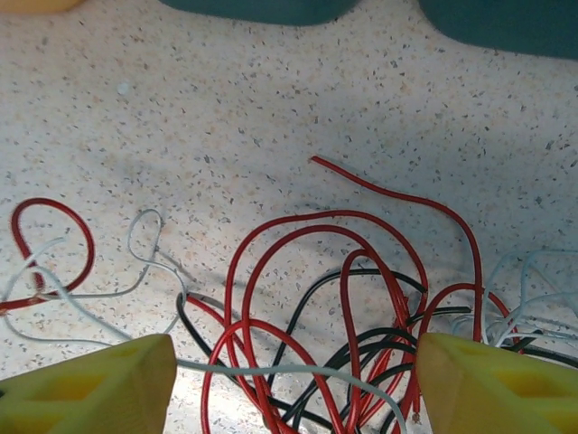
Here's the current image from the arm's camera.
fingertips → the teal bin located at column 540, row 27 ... 186 millimeters
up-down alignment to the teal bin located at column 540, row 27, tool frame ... up by 81 millimeters
